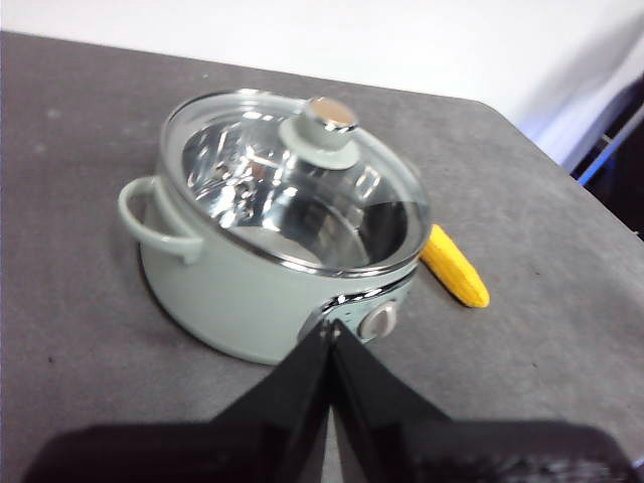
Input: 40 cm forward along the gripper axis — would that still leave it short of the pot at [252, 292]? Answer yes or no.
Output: No.
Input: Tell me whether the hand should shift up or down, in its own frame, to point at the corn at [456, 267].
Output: Down.
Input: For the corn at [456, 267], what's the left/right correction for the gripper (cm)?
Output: Right by 15.3 cm.
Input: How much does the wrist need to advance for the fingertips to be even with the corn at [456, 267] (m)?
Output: 0.389 m.
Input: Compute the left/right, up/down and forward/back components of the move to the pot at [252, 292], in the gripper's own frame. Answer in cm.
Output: Left by 5.4 cm, down by 7.3 cm and forward by 17.1 cm.
